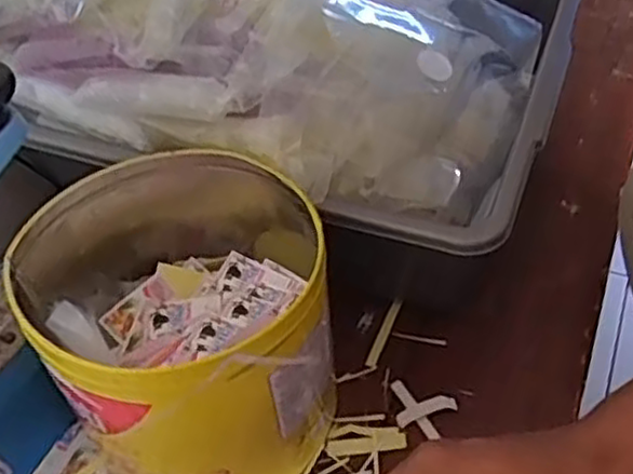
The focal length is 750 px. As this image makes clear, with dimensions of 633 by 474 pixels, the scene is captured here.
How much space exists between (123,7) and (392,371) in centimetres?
29.1

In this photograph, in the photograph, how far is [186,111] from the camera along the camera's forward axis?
1.499ft

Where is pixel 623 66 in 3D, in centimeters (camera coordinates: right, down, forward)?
(29.7, -16.5, 68.2)

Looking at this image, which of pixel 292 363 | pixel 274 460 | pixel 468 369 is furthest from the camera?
pixel 468 369

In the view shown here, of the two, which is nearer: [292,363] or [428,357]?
[292,363]

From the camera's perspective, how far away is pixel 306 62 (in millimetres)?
443

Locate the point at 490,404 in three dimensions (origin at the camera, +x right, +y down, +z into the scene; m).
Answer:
(0.116, 0.110, 0.486)

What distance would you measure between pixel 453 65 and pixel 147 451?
30.0cm

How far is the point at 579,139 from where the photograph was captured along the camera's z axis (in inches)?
24.80

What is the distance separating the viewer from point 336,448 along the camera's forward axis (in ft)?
1.570

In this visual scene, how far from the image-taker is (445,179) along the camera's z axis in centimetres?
48.1

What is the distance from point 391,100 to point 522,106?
106 millimetres

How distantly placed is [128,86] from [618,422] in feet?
1.120

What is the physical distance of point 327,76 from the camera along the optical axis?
45.4cm

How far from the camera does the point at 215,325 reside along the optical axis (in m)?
0.452

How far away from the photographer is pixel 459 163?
0.487 metres

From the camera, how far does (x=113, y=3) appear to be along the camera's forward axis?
0.489 meters

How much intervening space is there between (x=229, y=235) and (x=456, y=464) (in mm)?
243

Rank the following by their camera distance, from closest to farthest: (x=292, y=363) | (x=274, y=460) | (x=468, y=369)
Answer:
(x=292, y=363) → (x=274, y=460) → (x=468, y=369)

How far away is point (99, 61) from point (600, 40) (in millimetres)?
474

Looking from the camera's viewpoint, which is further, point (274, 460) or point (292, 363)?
point (274, 460)

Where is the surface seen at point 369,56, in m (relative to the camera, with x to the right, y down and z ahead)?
(0.035, -0.112, 0.461)
